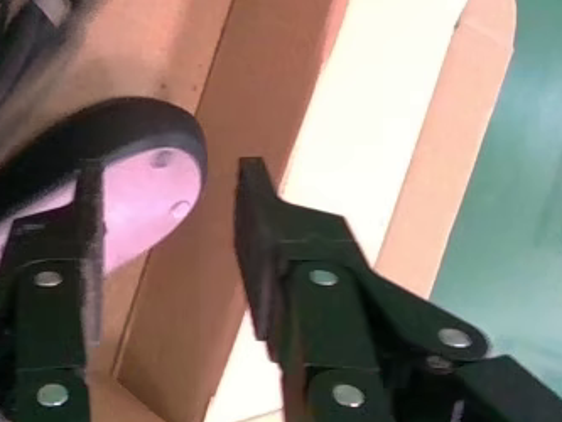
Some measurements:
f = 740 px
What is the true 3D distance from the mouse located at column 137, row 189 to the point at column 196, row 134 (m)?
0.03 meters
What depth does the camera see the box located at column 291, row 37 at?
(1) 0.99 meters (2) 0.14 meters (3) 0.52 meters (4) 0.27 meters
(4)
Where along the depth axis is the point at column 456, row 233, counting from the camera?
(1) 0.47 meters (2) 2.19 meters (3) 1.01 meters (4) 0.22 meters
(1)
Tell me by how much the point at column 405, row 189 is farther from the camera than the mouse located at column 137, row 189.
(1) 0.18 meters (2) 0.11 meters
(1)
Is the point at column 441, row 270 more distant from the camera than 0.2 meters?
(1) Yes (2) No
(1)
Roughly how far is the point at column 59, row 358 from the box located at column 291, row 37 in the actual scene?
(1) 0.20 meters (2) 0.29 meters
(1)
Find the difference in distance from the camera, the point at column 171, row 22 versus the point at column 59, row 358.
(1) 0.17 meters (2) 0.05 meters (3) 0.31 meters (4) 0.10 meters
(1)
